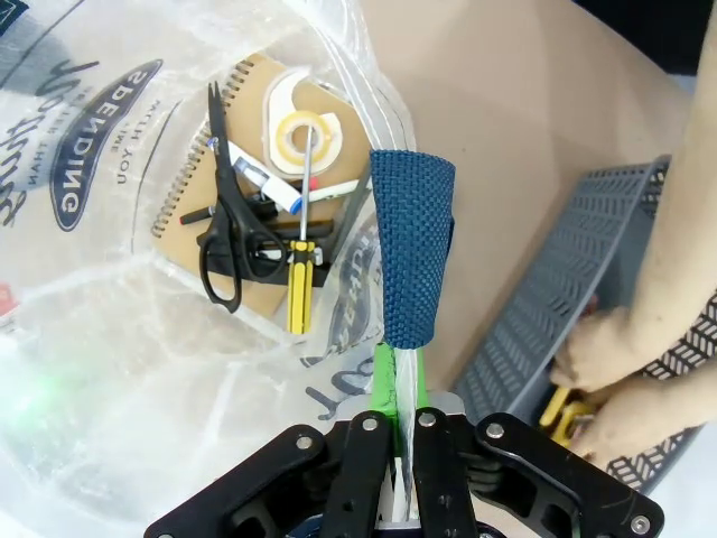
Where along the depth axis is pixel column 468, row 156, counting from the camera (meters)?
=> It's about 0.36 metres away.
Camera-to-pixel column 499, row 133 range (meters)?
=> Looks like 0.36 metres.
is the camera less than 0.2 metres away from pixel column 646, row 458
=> No
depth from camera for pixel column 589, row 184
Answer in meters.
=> I'd say 0.33 metres.
